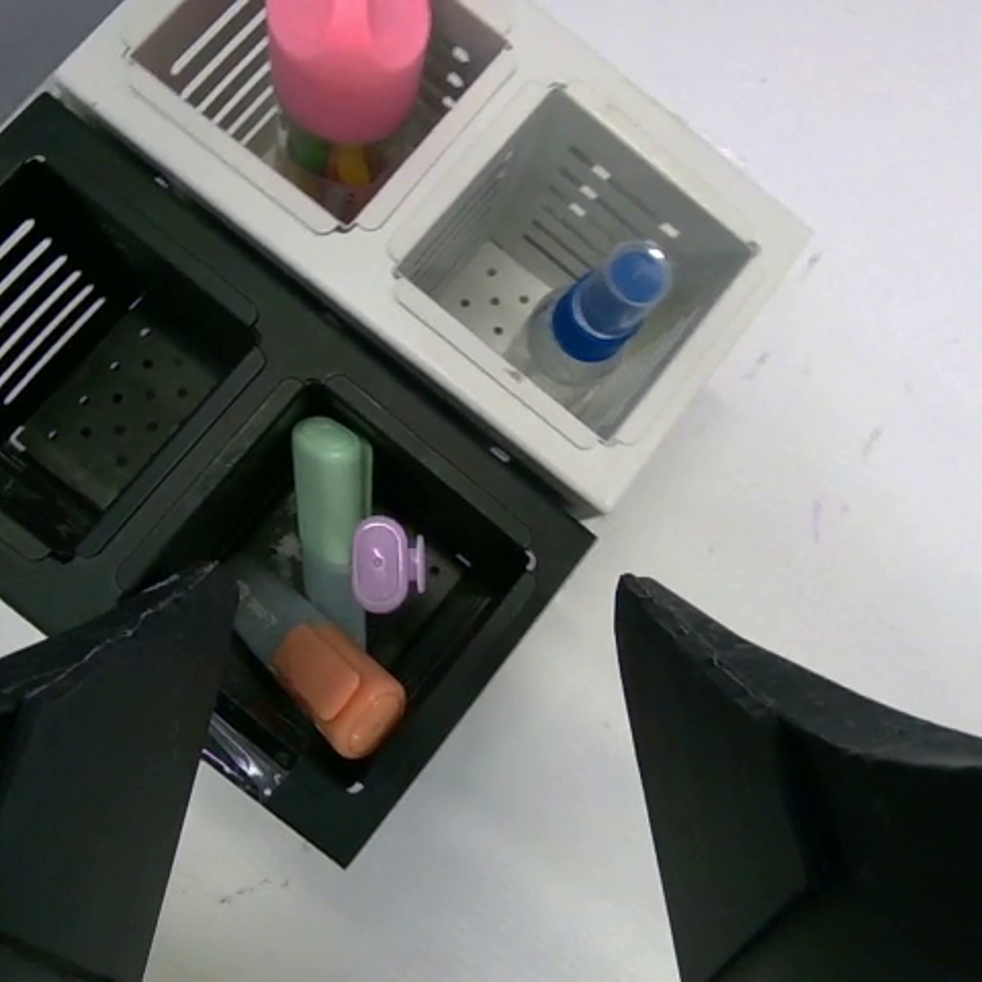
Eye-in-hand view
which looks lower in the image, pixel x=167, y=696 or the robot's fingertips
Pixel x=167, y=696

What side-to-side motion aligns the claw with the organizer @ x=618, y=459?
Right by 5.0cm

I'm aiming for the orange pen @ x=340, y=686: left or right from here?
Left

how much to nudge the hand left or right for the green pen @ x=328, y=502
Left by 3.0cm

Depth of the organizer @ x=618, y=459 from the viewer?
21.7cm

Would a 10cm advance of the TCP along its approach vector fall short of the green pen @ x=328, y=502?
No

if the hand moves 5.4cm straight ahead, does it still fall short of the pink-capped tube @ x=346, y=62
Yes

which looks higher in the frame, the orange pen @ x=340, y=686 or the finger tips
The finger tips

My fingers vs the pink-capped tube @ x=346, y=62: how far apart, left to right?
Left by 2.2cm

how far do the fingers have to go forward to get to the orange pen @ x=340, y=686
1.1cm

